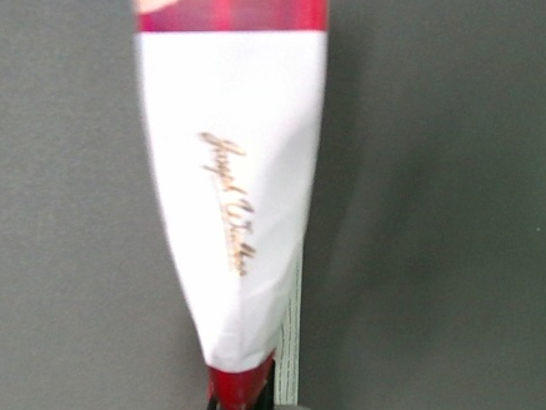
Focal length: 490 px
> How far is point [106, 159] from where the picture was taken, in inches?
7.3 inches
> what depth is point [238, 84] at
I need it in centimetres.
10.7 centimetres
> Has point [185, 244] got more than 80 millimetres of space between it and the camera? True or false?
true
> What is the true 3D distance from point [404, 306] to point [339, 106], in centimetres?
9.0 centimetres
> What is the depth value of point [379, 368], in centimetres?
21.3 centimetres
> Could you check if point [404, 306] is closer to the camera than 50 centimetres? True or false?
true
